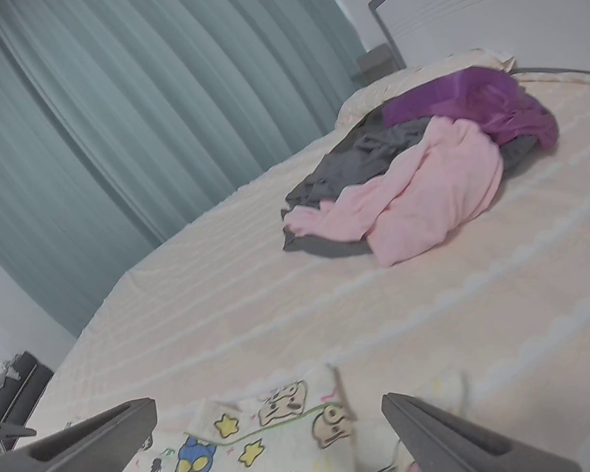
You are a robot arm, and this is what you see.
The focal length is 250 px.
Does the point at (216,357) or the point at (109,254) sit farther from the camera? Answer: The point at (109,254)
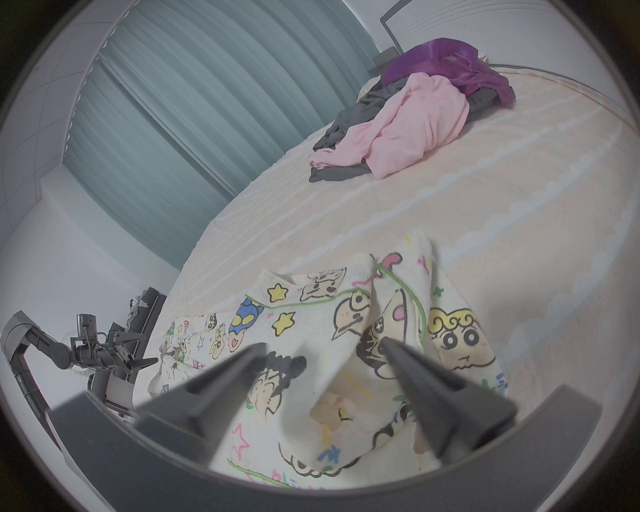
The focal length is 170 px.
Does the point at (340,117) or the point at (441,290) sit farther from the camera? Answer: The point at (340,117)
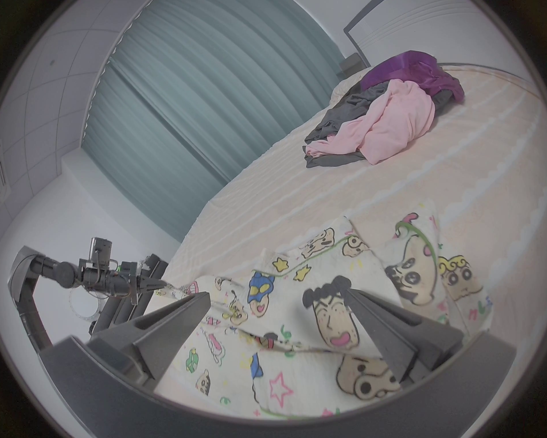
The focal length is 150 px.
Does the point at (190,275) or the point at (229,119) sit farther from the camera? Answer: The point at (229,119)
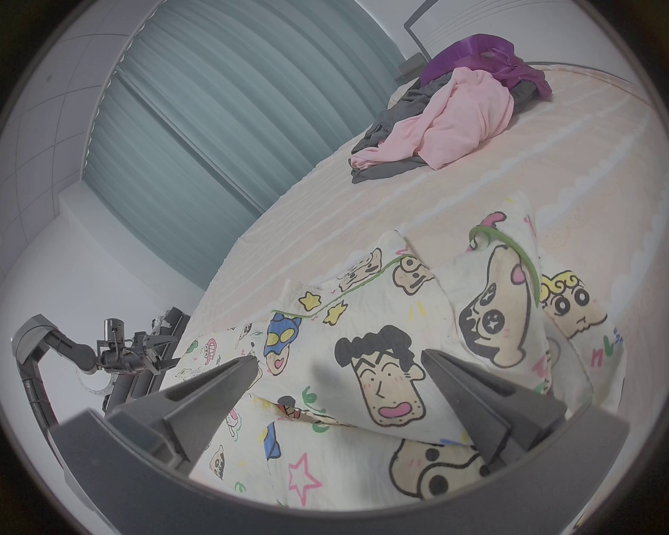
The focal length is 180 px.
Does the point at (253,197) or the point at (327,286) sit farther from the camera? Answer: The point at (253,197)
